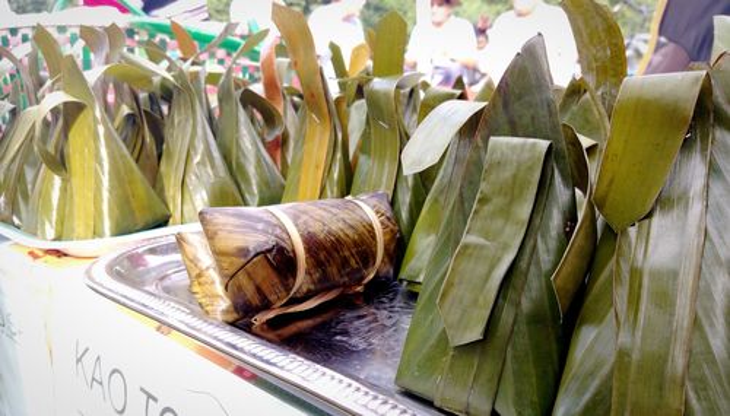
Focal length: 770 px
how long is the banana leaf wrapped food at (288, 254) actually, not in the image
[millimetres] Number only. 132
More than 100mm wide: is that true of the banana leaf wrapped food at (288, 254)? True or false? false
